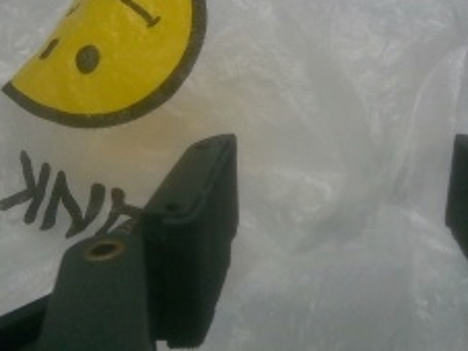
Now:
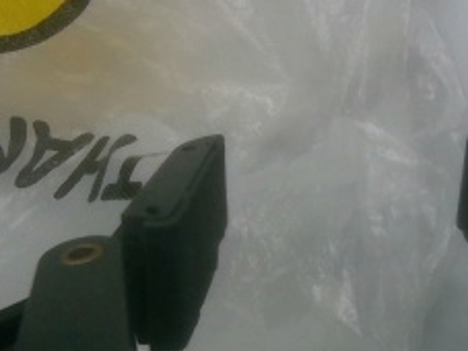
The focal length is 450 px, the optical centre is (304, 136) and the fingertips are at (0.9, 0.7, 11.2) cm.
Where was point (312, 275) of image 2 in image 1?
out of view
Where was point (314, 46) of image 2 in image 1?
[367, 139]
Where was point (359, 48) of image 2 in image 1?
[407, 143]
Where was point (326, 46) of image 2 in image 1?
[378, 140]
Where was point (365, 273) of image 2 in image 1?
out of view
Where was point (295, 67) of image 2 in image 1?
[351, 157]
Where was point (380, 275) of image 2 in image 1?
out of view
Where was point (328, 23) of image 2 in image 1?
[381, 120]
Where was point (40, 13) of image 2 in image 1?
[133, 97]
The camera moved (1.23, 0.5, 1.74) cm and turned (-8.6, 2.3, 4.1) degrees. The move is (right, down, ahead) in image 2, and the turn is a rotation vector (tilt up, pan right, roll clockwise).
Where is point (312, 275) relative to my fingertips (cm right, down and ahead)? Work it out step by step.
Same point in image 1: out of view, so can't triangulate
Depth by eye ≈ 14.3 cm
Right of the camera = (x - centre x) · depth / focal length = (312 - 304) · 14.3 / 450 = 0.3 cm
Down from the camera = (y - centre y) · depth / focal length = (275 - 136) · 14.3 / 450 = 4.4 cm
Offset = (right, down, depth) - fingertips = (0.3, 4.4, 14.3) - (0.9, 0.7, 11.2) = (-0.6, 3.7, 3.1) cm
Would closing now pinch that exact spot? no
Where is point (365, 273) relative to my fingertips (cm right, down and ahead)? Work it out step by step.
Same point in image 1: out of view, so can't triangulate
Depth by eye ≈ 14.3 cm
Right of the camera = (x - centre x) · depth / focal length = (365 - 304) · 14.3 / 450 = 1.9 cm
Down from the camera = (y - centre y) · depth / focal length = (273 - 136) · 14.3 / 450 = 4.4 cm
Offset = (right, down, depth) - fingertips = (1.9, 4.4, 14.3) - (0.9, 0.7, 11.2) = (1.0, 3.7, 3.1) cm
Would closing now pinch that exact spot? no
